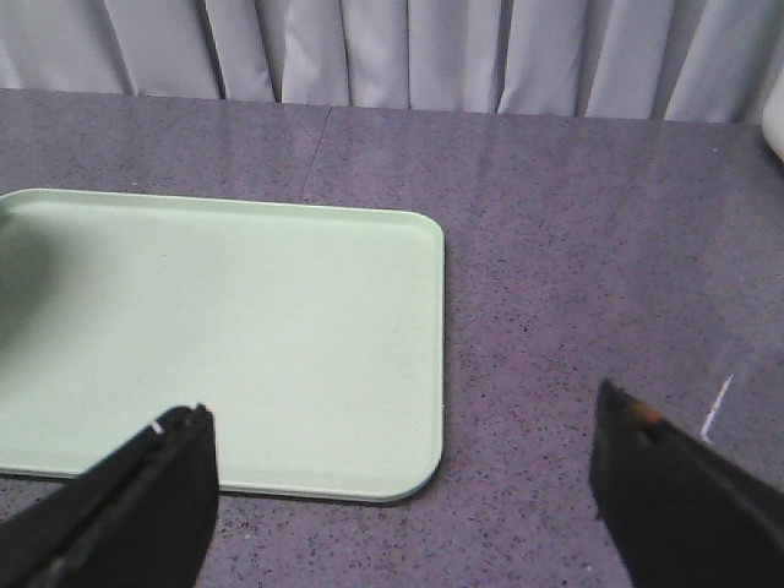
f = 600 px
Report the distance the light-green tray at (289, 317) lies ahead of the fingertips along the gripper's heading.
[A] 28.5 cm
[B] 57.9 cm
A
I need to center on the light-green tray at (289, 317). Shift left or right?
[A] left
[B] right
A
